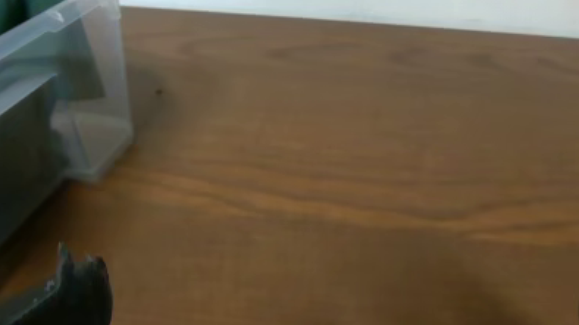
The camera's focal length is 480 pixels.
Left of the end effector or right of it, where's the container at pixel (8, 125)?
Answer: Left
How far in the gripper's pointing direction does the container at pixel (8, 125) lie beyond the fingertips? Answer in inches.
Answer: 7 in
